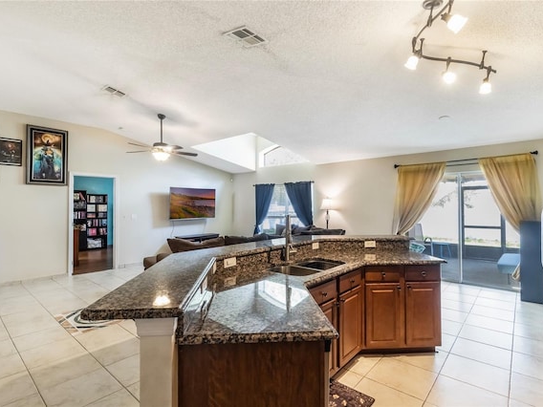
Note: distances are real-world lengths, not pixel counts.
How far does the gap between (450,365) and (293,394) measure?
2.05m

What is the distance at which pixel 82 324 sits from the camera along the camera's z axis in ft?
11.0

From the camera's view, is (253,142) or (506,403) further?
(253,142)

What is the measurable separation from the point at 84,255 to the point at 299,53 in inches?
326

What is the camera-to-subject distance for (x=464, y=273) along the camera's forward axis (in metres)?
5.17

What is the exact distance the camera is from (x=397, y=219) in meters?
5.67

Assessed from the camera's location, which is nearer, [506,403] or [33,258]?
[506,403]

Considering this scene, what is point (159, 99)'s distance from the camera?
4.19 m

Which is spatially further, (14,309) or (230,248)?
(14,309)

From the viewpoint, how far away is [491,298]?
4318 millimetres

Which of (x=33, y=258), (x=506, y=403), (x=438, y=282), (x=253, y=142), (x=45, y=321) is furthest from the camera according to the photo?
(x=253, y=142)

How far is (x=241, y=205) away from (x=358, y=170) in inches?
150

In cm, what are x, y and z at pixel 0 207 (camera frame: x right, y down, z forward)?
(-470, 7, 487)

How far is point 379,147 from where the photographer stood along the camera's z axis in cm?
539

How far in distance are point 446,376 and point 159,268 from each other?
2.46 metres

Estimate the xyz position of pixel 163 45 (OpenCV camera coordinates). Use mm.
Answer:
(-1064, -1567, 2780)

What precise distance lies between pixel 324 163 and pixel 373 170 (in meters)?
1.20

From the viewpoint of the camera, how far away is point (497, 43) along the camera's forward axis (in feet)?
7.78

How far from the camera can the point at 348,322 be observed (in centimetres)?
242

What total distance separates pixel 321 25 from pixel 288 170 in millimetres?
5248

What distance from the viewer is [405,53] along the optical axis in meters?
2.62

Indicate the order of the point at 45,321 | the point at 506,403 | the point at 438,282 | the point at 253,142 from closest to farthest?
the point at 506,403
the point at 438,282
the point at 45,321
the point at 253,142

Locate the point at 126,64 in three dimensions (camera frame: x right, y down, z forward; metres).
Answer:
(-1.67, -1.61, 3.24)
